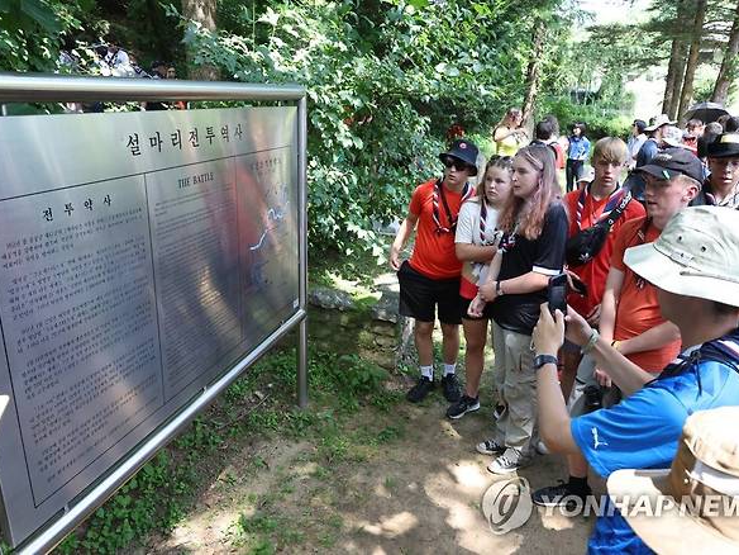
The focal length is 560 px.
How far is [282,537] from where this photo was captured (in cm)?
275

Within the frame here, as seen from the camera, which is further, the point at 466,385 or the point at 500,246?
the point at 466,385

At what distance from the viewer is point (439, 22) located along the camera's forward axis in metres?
4.71

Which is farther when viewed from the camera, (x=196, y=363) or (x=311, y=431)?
(x=311, y=431)

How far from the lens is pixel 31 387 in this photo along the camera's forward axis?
5.09ft

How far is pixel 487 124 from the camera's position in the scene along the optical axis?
41.9 feet

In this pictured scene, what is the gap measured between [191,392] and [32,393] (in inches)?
35.4

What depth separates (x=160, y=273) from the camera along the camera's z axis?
2061mm

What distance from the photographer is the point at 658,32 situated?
17.6 meters

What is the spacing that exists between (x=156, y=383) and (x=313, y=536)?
1.21m

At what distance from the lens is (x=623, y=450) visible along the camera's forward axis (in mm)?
1445

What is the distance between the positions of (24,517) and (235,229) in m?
1.42

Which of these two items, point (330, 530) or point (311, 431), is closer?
point (330, 530)

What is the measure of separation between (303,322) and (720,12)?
19.3m

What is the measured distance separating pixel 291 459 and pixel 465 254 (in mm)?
1629

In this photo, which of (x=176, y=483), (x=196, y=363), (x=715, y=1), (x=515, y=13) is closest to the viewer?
(x=196, y=363)

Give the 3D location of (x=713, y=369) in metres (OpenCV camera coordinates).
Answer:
(0.85, 0.23, 1.38)

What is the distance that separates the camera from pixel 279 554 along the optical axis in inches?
104

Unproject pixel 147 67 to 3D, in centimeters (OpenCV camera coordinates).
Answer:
(-356, -335, 891)

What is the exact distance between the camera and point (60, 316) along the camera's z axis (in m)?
1.61

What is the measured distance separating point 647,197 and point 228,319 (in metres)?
2.15

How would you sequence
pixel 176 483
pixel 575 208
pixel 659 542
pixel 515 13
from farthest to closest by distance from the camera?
pixel 515 13, pixel 575 208, pixel 176 483, pixel 659 542

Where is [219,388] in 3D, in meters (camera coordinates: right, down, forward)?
(-0.70, 0.52, 2.61)
